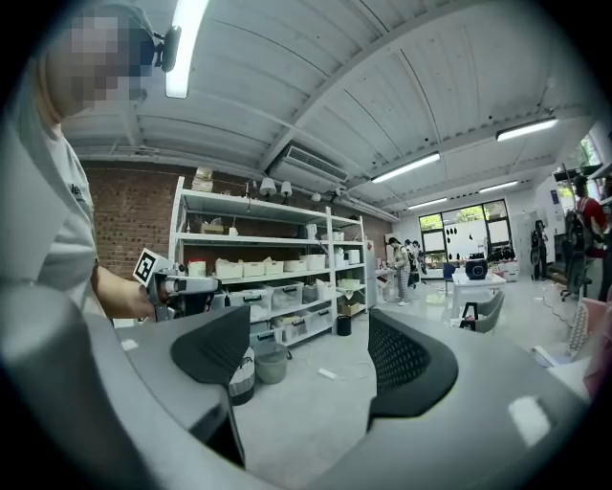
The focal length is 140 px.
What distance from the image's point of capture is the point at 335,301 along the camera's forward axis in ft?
6.845

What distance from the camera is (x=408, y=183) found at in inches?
122.15

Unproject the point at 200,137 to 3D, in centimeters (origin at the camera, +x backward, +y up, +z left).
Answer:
(-151.9, 145.3, 150.7)

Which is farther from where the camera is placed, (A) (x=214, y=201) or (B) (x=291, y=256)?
(B) (x=291, y=256)

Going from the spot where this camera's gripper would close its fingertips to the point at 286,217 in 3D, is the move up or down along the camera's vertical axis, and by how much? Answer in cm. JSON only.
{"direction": "up", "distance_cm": 40.6}

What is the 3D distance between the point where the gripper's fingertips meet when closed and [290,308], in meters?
1.698

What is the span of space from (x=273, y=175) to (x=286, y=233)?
3.258ft

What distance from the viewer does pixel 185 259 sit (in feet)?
5.118

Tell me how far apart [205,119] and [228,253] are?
1.805 metres

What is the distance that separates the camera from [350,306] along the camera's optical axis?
7.390 feet

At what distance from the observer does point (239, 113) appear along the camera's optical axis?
1.316 metres

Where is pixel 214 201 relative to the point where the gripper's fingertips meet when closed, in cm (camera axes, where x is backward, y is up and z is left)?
(-129.1, 47.4, 99.7)

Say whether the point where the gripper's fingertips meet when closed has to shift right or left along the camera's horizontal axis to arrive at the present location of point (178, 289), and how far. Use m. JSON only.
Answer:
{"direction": "left", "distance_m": 0.223}

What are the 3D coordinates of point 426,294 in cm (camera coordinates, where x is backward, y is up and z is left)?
(-305.0, -141.2, -310.3)

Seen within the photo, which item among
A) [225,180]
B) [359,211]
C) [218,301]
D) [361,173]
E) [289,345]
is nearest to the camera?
[218,301]

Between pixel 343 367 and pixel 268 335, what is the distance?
2.939ft

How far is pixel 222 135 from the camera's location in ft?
5.213

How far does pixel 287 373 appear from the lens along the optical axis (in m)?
1.199

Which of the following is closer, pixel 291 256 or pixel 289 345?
pixel 289 345

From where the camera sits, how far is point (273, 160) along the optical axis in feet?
7.297

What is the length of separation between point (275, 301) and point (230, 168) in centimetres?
202.5

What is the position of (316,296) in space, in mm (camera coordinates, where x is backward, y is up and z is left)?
(-1897, -759, -120)

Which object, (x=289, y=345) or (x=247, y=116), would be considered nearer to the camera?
(x=247, y=116)

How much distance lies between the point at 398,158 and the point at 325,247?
213.9 centimetres

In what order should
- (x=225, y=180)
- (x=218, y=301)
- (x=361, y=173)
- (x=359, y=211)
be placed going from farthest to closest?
(x=359, y=211)
(x=361, y=173)
(x=225, y=180)
(x=218, y=301)

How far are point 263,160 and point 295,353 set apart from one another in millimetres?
2819

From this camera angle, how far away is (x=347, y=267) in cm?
240.3
